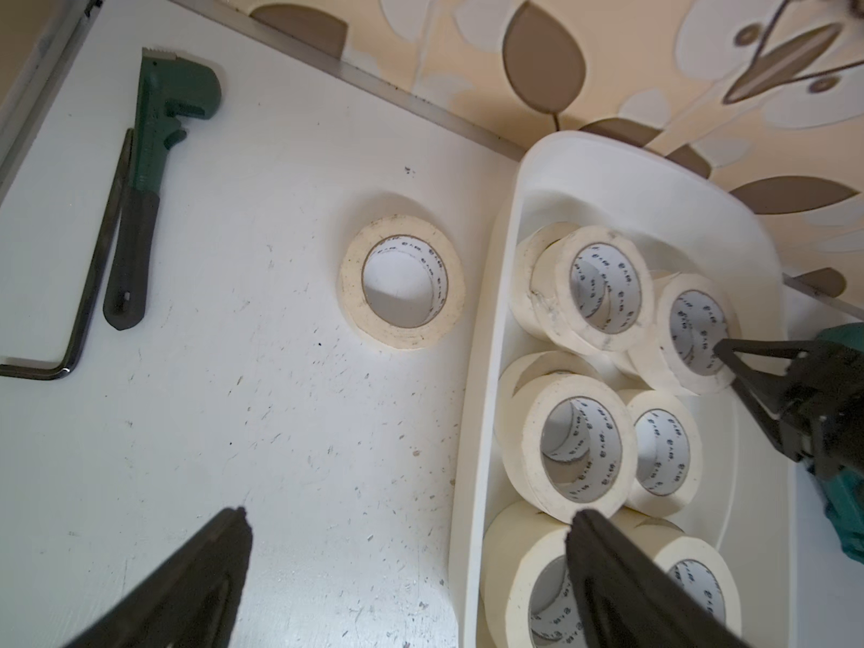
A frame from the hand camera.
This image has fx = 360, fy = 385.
Q: From the camera's point of view, does the hex key need to move closer or farther to get to the top roll at (x=590, y=277)?
A: farther
Q: Which 3D move takes the tape roll at (x=396, y=239) to the hex key at (x=7, y=370), stated as camera left/right, up/down and forward/back distances? (Unit: cm) Roughly is fine. Positive means right and up and forward.
A: -28, -10, -7
Q: To end up at the tape roll at (x=396, y=239), should the green-handled metal implement be nudged left or right?
A: right
Q: Which direction, right or left, gets the top roll at (x=590, y=277) over to the tape roll at (x=396, y=239)?
A: left
Q: Compared with 5 cm, is the tape roll at (x=396, y=239) narrower?
A: No.
